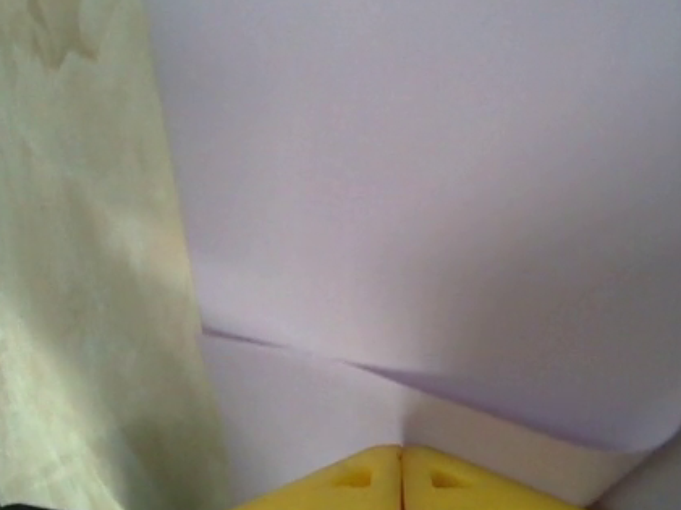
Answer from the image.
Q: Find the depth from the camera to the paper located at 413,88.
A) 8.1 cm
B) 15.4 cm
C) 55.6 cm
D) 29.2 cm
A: A) 8.1 cm
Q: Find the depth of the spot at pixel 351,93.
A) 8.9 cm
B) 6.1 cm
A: A) 8.9 cm
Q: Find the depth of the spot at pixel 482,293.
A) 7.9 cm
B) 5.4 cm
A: A) 7.9 cm
